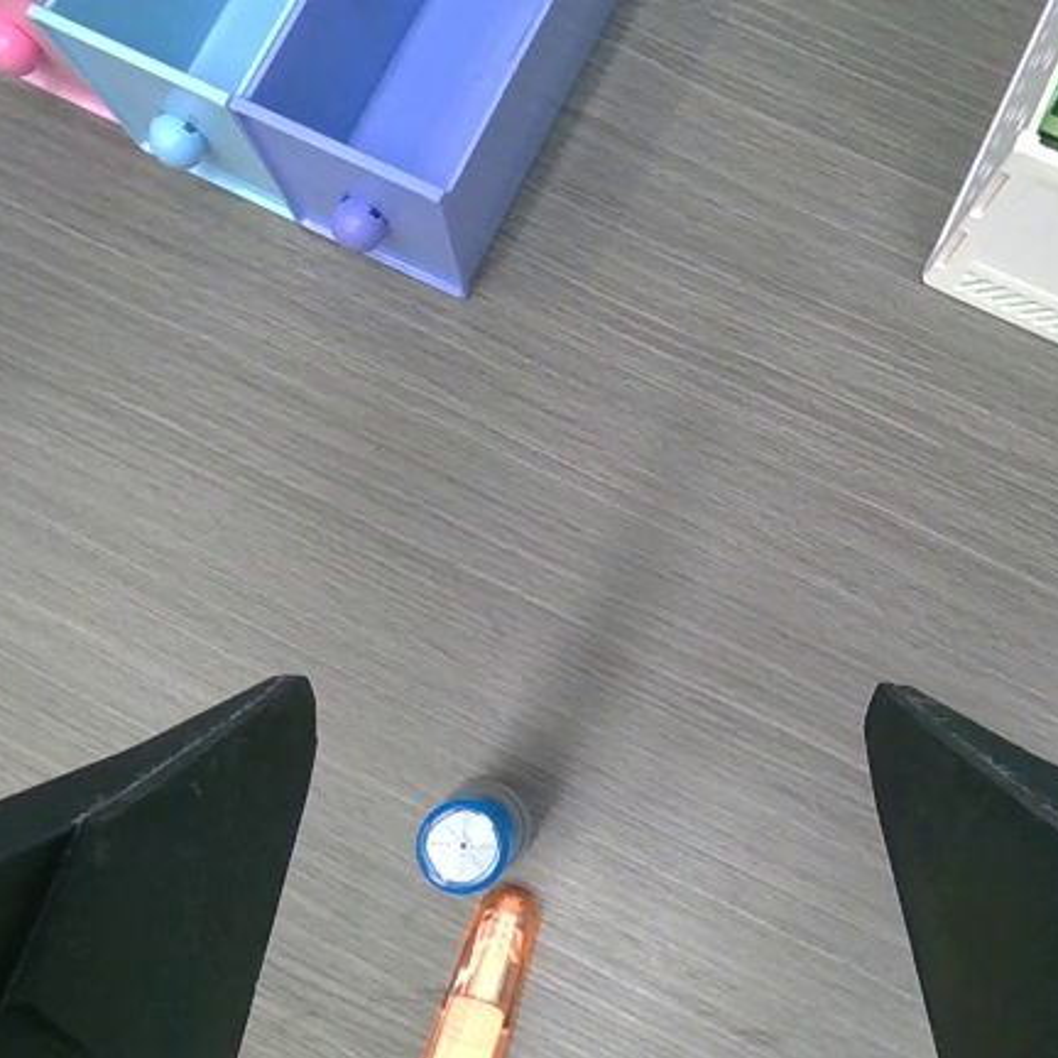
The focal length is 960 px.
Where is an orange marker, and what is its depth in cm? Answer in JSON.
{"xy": [466, 1051], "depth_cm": 31.9}
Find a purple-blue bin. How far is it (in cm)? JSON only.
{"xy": [395, 116], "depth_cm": 37.6}
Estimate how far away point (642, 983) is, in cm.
33.5
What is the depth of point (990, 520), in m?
0.36
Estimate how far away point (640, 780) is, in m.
0.34
